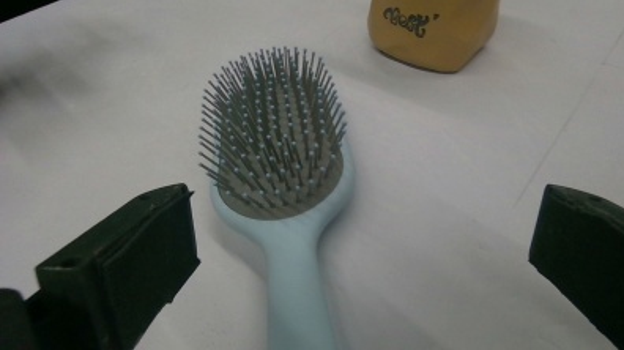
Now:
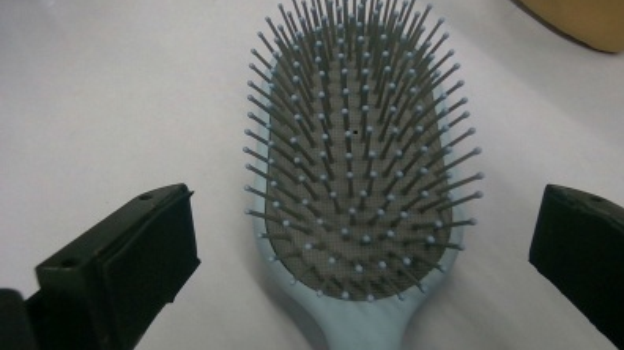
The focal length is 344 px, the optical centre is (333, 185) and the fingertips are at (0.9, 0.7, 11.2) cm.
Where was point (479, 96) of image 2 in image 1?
[368, 108]
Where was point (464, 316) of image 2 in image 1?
[370, 235]
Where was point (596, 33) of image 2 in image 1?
[436, 62]
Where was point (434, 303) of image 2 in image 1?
[341, 224]
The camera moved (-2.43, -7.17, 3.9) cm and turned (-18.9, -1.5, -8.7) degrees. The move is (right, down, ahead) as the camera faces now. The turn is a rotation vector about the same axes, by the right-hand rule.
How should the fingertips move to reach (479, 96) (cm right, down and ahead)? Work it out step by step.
Same point in image 1: (368, 108)
Lens distortion: small
Corrected for the turn = (368, 108) rotated by (18.9, 1.5, 8.7) degrees = (405, -18)
Parallax in y = -18 − 96 = -114 px
Pixels from centre = -18 − 185 = -203 px
Depth = (focal length × move down − pixels from centre × move ahead) / parallax = (344 × (-7.17) − (-203) × 3.9) / (-114) = (-2466.48 − (-791.7)) / (-114) = -1674.78 / (-114) = 14.7 cm
Right of the camera = (x − centre x) × depth / focal length = (479 − 333) × 14.7 / 344 = 6.2 cm
Down from the camera = (y − centre y) × depth / focal length = (96 − 185) × 14.7 / 344 = -3.8 cm
From the fingertips = (right, down, depth) − fingertips = (6.2, -3.8, 14.7) − (0.9, 0.7, 11.2) = (5.3, -4.5, 3.5) cm
Would the fingertips close on that exact spot? no
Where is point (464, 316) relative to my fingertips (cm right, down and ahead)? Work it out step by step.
Same point in image 1: (370, 235)
Lens distortion: small
Corrected for the turn = (370, 235) rotated by (18.9, 1.5, 8.7) degrees = (380, 127)
Parallax in y = 127 − 316 = -189 px
Pixels from centre = 127 − 185 = -58 px
Depth = (focal length × move down − pixels from centre × move ahead) / parallax = (344 × (-7.17) − (-58) × 3.9) / (-189) = (-2466.48 − (-226.2)) / (-189) = -2240.28 / (-189) = 11.9 cm
Right of the camera = (x − centre x) × depth / focal length = (464 − 333) × 11.9 / 344 = 4.5 cm
Down from the camera = (y − centre y) × depth / focal length = (316 − 185) × 11.9 / 344 = 4.5 cm
From the fingertips = (right, down, depth) − fingertips = (4.5, 4.5, 11.9) − (0.9, 0.7, 11.2) = (3.6, 3.8, 0.7) cm
Would the fingertips close on that exact spot? no
